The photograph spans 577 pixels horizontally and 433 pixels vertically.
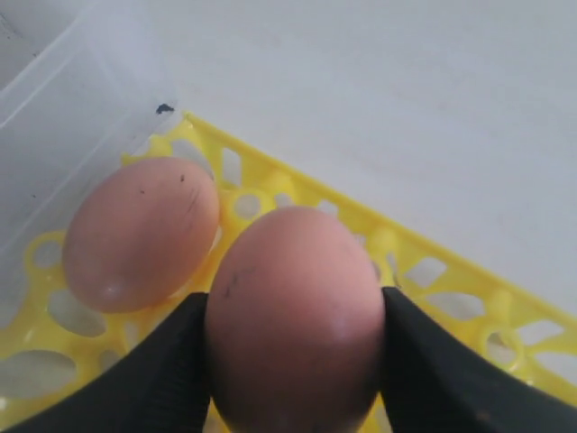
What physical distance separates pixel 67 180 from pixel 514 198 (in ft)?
0.680

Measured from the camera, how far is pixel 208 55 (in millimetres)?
240

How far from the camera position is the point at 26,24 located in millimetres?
238

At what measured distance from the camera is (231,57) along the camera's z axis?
0.789ft

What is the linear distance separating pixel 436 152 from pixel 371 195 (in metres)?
0.042

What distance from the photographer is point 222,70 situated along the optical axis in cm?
23.7

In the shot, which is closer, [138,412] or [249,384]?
[138,412]

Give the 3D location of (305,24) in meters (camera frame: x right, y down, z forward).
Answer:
(0.010, -0.098, 0.250)

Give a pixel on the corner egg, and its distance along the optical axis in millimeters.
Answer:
[140, 234], 134 millimeters

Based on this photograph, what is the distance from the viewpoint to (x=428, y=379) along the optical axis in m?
0.079

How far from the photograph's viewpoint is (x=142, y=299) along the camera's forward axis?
0.139 metres

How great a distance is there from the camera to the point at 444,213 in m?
0.212

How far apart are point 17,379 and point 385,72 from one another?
216 millimetres

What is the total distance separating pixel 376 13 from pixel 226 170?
134 millimetres

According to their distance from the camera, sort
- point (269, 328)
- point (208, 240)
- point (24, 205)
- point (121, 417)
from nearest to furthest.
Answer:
point (121, 417)
point (269, 328)
point (208, 240)
point (24, 205)

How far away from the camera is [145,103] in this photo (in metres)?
0.223

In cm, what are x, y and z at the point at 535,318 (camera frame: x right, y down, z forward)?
(8.9, 4.3, 16.1)

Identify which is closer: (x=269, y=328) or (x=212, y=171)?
(x=269, y=328)
